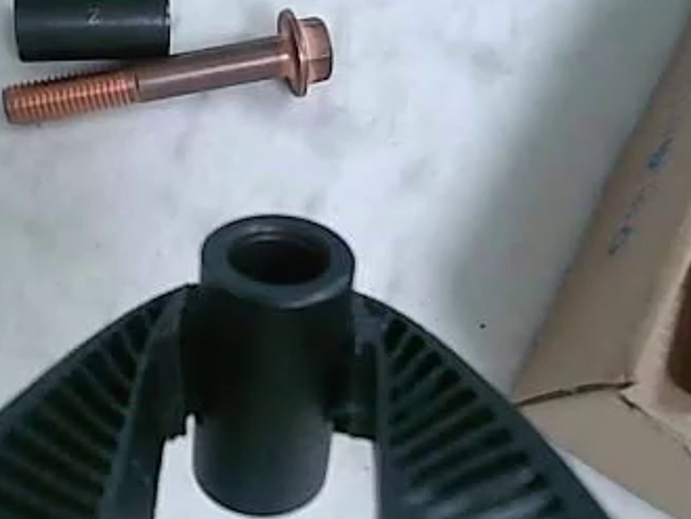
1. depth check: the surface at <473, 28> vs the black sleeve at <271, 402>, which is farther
The surface at <473, 28>
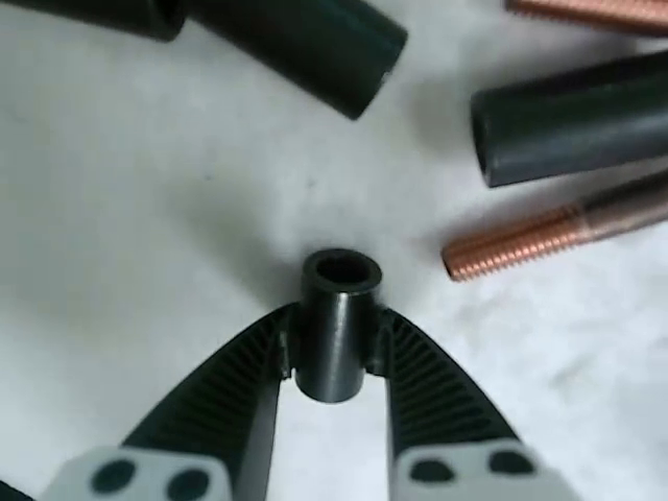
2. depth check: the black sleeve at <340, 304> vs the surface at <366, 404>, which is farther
The surface at <366, 404>
